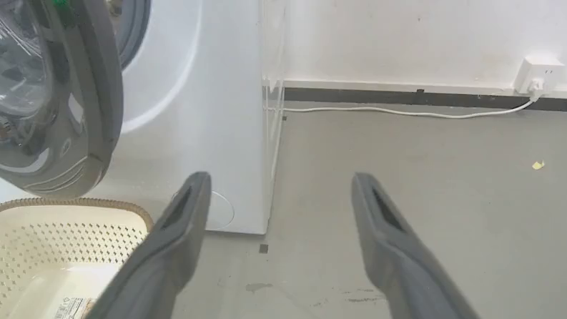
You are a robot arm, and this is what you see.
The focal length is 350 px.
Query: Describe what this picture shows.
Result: A white front-loading washing machine with its door open stands on a grey floor beside a perforated basket, with a white cable running along the wall to an outlet and two gripper fingers in the foreground.
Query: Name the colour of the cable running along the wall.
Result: White
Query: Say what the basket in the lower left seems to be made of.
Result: Plastic
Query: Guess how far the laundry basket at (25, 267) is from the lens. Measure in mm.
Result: 589
